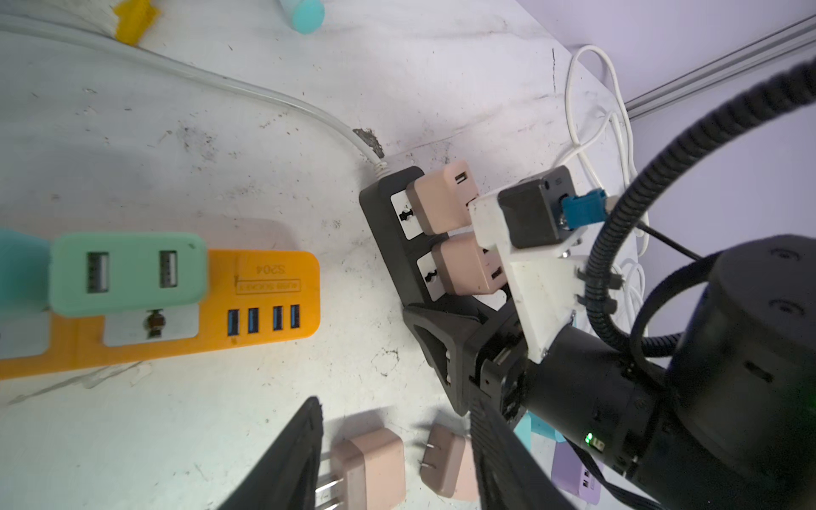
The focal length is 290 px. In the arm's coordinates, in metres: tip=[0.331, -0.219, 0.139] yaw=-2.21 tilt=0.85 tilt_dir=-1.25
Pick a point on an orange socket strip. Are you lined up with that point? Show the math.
Orange socket strip: pixel (270, 282)
Where the gripper would land, going straight down: (300, 363)
Gap right in the image ≈ -0.027 m
Gap up in the image ≈ 0.048 m
Image right, in the arm's axes = (cos(yaw), sin(yaw)) = (cos(-2.21), sin(-2.21)) = (-0.597, -0.803)
Image up, in the arm's axes = (-sin(yaw), cos(yaw)) = (0.803, -0.597)
Move = gap right × image right + gap up × image up = -0.027 × (-0.597, -0.803) + 0.048 × (0.803, -0.597) = (0.055, -0.007) m
Target = tip + move = (0.331, -0.219) + (0.055, -0.007) = (0.386, -0.226) m
Distance to move = √(0.055² + (-0.007)²) = 0.055 m
Lined up (within 0.02 m)? 0.055 ≥ 0.02, so no
